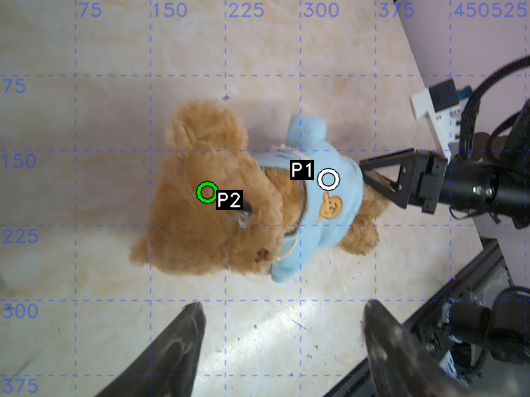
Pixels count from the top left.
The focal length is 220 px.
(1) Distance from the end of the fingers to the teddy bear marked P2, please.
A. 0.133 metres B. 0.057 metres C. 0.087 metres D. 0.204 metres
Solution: C
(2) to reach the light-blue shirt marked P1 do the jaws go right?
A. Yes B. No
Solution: A
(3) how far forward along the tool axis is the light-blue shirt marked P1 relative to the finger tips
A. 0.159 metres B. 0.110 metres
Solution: A
